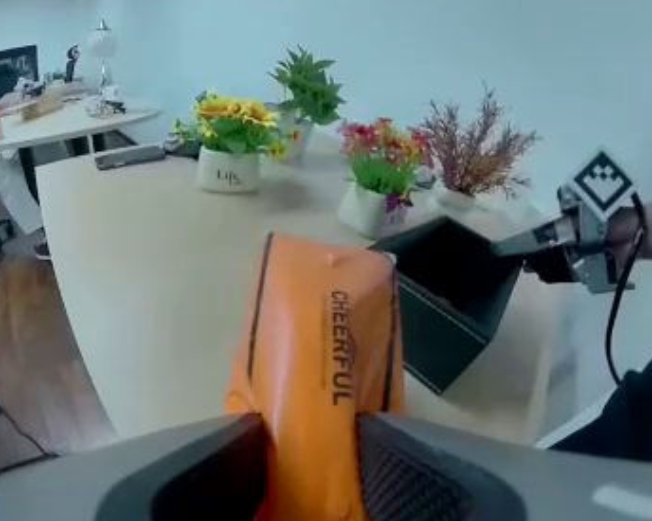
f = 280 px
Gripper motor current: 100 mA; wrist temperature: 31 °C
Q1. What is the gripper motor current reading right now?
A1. 100 mA

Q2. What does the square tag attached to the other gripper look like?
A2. It has a black-and-white blocky pattern with a white border.

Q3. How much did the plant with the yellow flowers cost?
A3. The photo can't show that.

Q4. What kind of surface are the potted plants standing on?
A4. They're standing on a pale, light-coloured tabletop.

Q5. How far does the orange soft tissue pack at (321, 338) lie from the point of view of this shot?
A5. 11.6 cm

